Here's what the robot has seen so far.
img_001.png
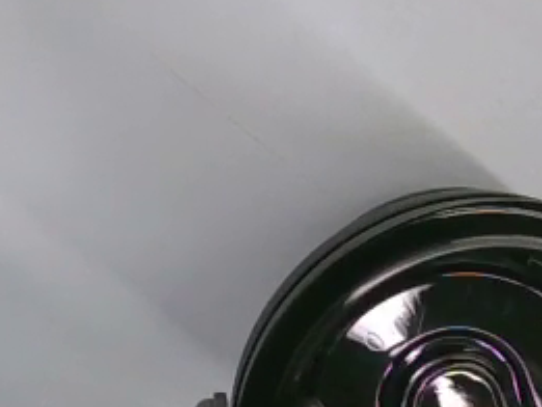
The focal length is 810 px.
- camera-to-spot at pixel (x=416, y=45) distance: 23.5 cm
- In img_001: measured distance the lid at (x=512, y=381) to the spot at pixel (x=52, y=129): 15.4 cm
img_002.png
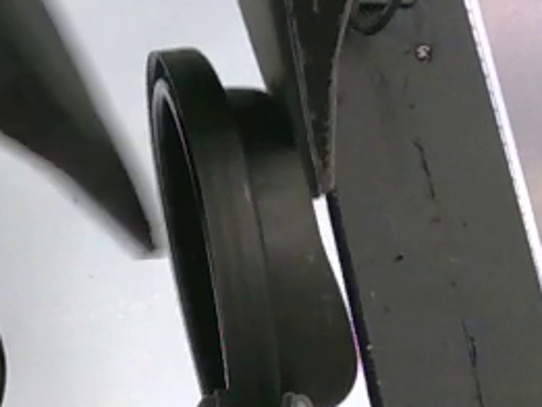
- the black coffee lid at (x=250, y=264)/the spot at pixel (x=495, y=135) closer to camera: the black coffee lid at (x=250, y=264)
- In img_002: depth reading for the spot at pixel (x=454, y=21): 52.5 cm
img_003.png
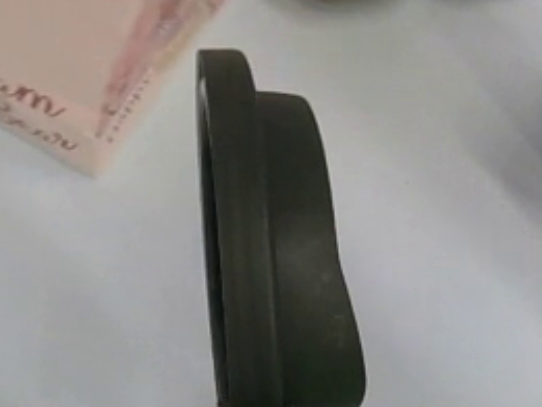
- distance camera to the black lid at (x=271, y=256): 14.0 cm
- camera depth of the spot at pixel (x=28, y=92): 41.3 cm
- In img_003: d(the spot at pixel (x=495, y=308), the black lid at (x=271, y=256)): 39.2 cm
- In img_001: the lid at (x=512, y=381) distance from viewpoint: 16.5 cm
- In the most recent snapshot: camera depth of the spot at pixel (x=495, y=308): 50.1 cm
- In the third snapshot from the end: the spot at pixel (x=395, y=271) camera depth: 14.8 cm
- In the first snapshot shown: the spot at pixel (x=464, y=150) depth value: 23.6 cm
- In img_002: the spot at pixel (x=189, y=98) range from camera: 15.6 cm
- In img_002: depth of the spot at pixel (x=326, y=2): 13.2 cm
